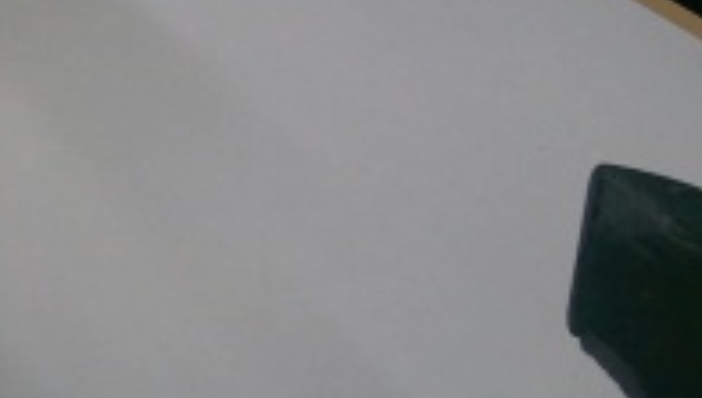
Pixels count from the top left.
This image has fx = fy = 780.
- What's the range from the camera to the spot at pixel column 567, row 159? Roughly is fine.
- ~29 centimeters
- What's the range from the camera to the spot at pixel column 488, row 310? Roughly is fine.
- ~22 centimeters
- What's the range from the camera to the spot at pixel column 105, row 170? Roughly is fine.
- ~20 centimeters
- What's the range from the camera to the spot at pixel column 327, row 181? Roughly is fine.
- ~23 centimeters
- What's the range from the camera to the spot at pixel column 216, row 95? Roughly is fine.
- ~24 centimeters
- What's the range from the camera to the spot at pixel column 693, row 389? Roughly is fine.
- ~9 centimeters
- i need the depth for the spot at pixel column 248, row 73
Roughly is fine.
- ~26 centimeters
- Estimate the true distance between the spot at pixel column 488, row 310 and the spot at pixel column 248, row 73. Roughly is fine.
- ~11 centimeters
